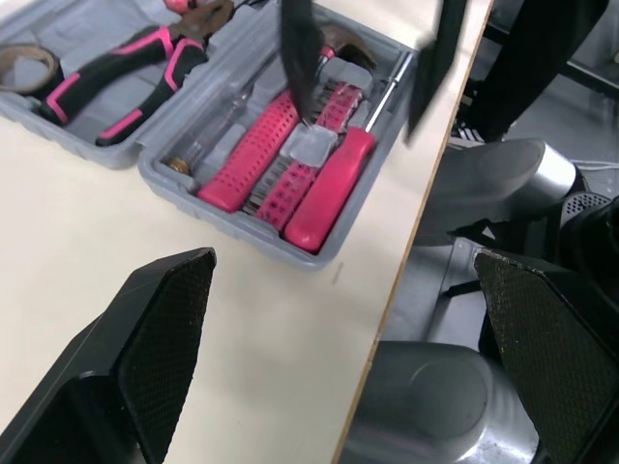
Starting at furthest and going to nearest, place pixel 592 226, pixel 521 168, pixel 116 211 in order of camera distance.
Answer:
pixel 521 168, pixel 592 226, pixel 116 211

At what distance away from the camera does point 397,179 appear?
24.9 centimetres

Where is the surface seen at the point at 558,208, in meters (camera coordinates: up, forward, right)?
(0.017, 0.287, 0.188)

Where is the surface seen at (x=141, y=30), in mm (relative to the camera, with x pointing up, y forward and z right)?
(134, 251, -114)

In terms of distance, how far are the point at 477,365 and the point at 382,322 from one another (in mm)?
100

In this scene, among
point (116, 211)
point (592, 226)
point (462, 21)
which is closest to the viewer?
point (462, 21)

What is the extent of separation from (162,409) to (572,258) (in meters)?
0.276

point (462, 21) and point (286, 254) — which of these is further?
point (286, 254)

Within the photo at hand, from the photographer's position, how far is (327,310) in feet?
0.652

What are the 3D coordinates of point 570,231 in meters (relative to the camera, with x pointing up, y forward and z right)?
(-0.001, 0.265, 0.183)

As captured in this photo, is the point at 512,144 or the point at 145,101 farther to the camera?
the point at 512,144

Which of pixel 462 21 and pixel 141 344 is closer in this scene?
pixel 141 344

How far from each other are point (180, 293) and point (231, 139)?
0.561 ft

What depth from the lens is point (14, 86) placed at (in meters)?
0.222

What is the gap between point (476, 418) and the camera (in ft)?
0.764

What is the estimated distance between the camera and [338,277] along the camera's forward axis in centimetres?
20.8

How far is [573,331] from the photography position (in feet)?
0.216

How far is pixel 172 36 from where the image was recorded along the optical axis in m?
0.255

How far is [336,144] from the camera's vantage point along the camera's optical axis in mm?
241

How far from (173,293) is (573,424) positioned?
0.248ft

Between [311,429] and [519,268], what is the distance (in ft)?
0.427

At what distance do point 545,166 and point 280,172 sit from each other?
260 mm

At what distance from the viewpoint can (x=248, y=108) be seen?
244mm
